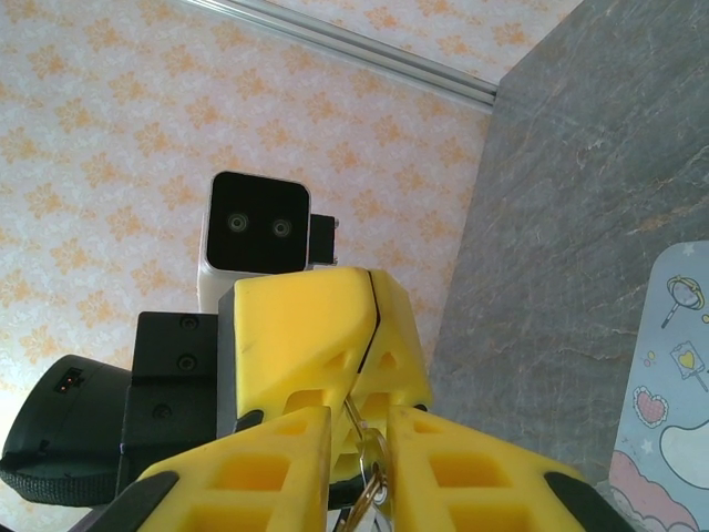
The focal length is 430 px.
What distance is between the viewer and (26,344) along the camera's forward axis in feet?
2.141

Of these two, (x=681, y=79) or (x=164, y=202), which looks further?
(x=164, y=202)

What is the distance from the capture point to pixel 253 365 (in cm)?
9.7

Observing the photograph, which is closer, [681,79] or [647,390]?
[647,390]

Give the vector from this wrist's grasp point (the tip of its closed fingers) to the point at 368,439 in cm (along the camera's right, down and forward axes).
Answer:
(0.2, 0.8, 1.3)

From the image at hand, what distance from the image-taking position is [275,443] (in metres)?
0.073

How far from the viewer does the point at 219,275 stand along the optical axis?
6.77 inches

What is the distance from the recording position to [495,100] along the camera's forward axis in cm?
71.7

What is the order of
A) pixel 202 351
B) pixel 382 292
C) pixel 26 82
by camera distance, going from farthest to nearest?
1. pixel 26 82
2. pixel 202 351
3. pixel 382 292

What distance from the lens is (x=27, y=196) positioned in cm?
66.4

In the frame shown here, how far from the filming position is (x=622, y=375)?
1.021 ft

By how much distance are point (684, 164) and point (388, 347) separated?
12.82 inches

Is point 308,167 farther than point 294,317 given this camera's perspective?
Yes

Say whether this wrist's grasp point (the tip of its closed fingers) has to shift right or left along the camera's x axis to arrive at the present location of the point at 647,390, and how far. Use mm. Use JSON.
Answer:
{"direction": "right", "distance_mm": 135}

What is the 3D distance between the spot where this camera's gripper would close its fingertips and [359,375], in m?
0.011

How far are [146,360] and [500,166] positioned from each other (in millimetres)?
585

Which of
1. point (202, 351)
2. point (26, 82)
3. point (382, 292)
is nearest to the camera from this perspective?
point (382, 292)

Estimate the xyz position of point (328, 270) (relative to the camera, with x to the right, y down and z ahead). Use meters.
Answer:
(-0.007, 0.002, 0.098)

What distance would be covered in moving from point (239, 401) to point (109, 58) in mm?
797

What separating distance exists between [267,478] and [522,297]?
1.457ft

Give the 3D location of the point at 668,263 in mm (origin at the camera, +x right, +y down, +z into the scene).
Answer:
(151, 0, 209)

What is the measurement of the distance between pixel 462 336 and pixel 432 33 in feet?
1.561

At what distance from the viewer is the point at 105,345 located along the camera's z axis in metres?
0.671

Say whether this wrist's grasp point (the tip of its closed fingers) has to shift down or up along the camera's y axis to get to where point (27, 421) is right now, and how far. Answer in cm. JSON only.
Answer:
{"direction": "down", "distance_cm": 3.3}

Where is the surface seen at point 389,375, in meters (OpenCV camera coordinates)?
(0.007, 0.026, 0.101)

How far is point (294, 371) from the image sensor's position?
9.3cm
